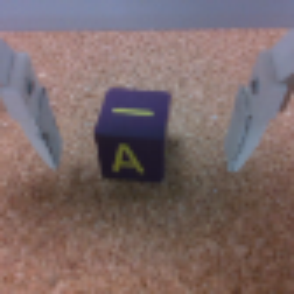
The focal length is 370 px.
* **the purple block_width:** 3.2 centimeters
